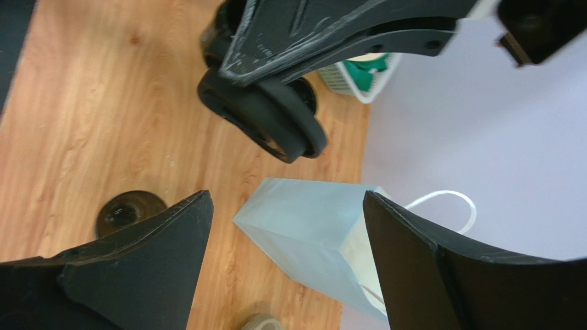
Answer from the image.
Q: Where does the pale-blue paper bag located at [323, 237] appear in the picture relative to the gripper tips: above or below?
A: below
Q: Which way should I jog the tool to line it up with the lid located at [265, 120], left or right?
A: left
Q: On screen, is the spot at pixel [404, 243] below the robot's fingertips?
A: yes
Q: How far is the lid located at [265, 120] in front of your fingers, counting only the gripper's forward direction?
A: 2.2 cm
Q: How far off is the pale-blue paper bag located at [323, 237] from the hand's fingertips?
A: 24.5 cm
